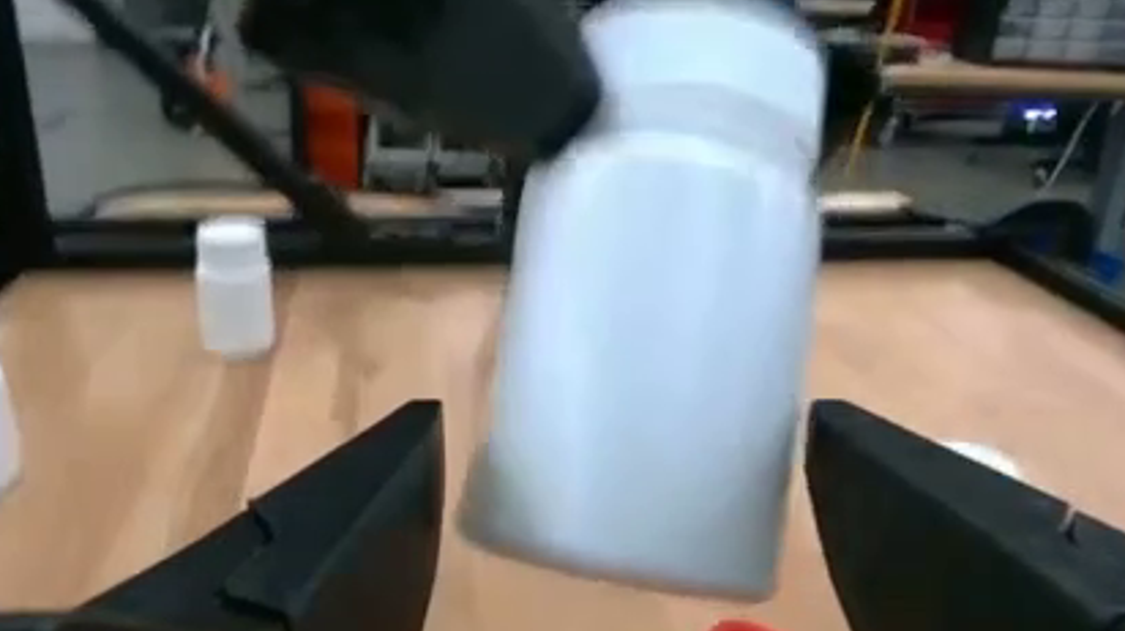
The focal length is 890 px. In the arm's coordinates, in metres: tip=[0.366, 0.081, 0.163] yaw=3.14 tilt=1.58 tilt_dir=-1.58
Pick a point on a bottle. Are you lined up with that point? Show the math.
Bottle: at (648, 307)
Where the gripper would land if it went straight down: (622, 435)
Gap right in the image ≈ 0.002 m
Gap up in the image ≈ 0.002 m
Image right, in the arm's axes = (cos(yaw), sin(yaw)) = (cos(3.14), sin(3.14)) = (-1.000, 0.002)
Image up, in the arm's axes = (-sin(yaw), cos(yaw)) = (-0.002, -1.000)
Move = gap right · image right + gap up · image up = 0.002 · (-1.000, 0.002) + 0.002 · (-0.002, -1.000) = (-0.002, -0.002) m
New position = tip + move = (0.366, 0.081) + (-0.002, -0.002) = (0.364, 0.079) m
Distance to move = √((-0.002)² + (-0.002)²) = 0.003 m
Lined up (within 0.02 m)? 0.003 < 0.02, so yes
